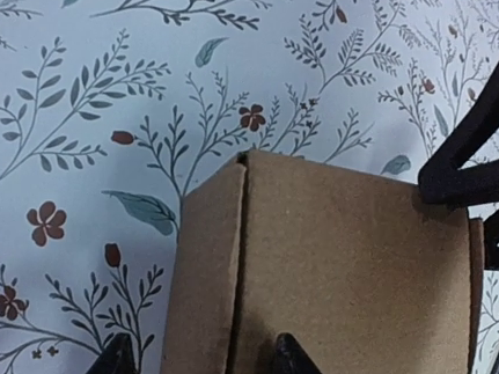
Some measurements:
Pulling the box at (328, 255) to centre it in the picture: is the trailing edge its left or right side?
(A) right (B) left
A
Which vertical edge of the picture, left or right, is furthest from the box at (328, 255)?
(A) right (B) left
B
